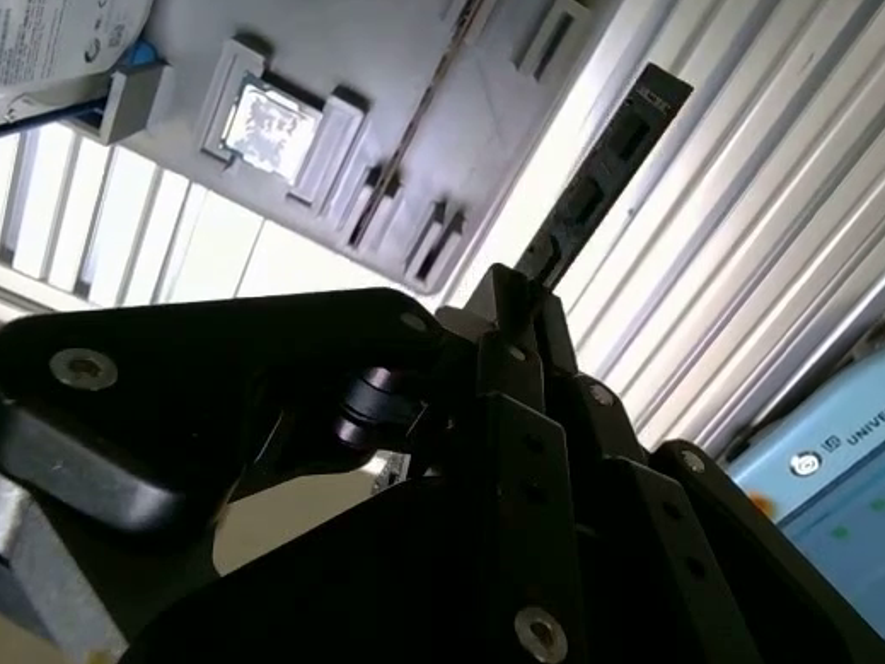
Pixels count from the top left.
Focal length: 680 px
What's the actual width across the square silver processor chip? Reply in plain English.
The breadth of the square silver processor chip is about 1.4 in.
